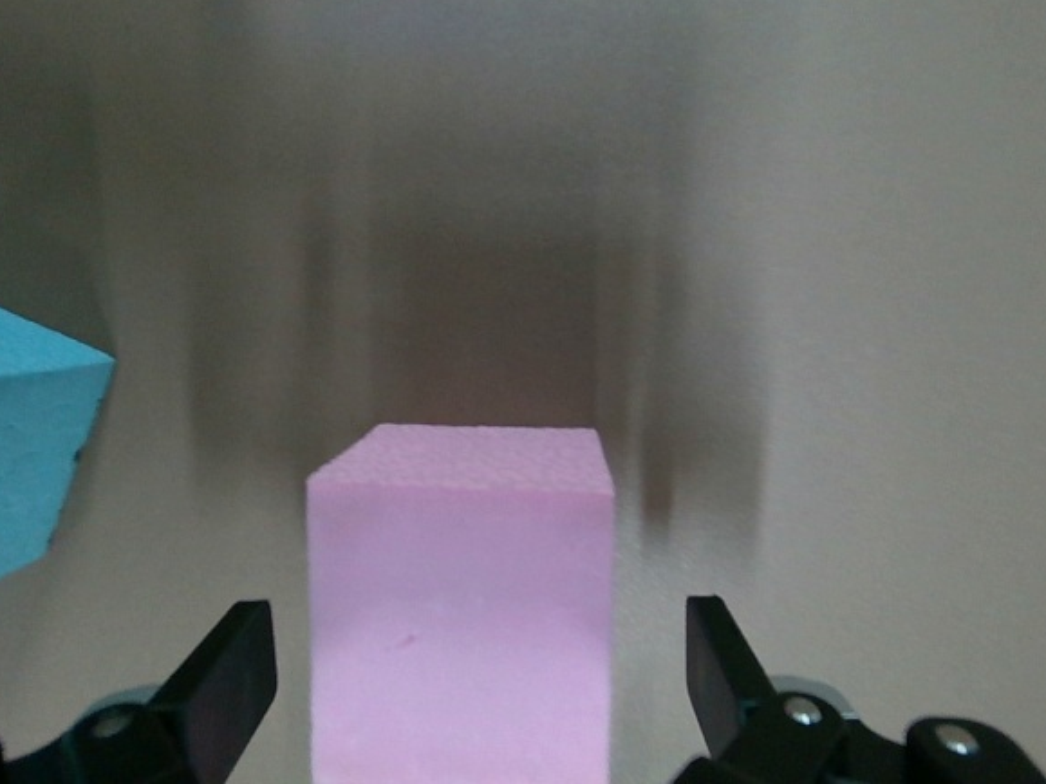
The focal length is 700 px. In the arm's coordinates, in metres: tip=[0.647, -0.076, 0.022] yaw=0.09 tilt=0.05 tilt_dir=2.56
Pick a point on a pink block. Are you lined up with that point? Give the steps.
Pink block: pixel (461, 541)
Spot straight below the gripper: (482, 607)
Gap right in the picture ≈ -0.001 m
Gap up in the picture ≈ 0.027 m
Picture right, in the arm's axes = (cos(yaw), sin(yaw)) = (cos(0.09), sin(0.09)) = (0.996, 0.090)
Picture up, in the arm's axes = (-sin(yaw), cos(yaw)) = (-0.090, 0.996)
Move = gap right × picture right + gap up × picture up = -0.001 × (0.996, 0.090) + 0.027 × (-0.090, 0.996) = (-0.003, 0.027) m
New position = tip + move = (0.647, -0.076) + (-0.003, 0.027) = (0.644, -0.049) m
Length of the move = √((-0.003)² + 0.027²) = 0.027 m
Lined up (within 0.02 m)? 0.027 ≥ 0.02, so no
